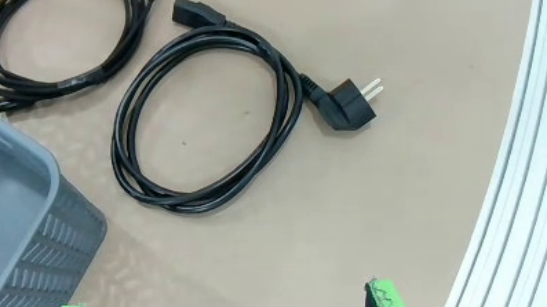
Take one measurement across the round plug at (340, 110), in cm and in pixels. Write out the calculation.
Actual span ≈ 3.6 cm
Edge pixels: (340, 130), (342, 83)
Apparent span = √((342 - 340)² + (130 - 83)²) = 47 px
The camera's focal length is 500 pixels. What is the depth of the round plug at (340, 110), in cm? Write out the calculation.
Depth = focal length × actual span / apparent span = 500 × 3.6 / 47 = 38.3 cm
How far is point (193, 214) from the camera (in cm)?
38.0
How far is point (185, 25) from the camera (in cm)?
43.0
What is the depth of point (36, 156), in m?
0.269
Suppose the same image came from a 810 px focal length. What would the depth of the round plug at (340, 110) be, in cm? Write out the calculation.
Depth = focal length × actual span / apparent span = 810 × 3.6 / 47 = 62.0 cm
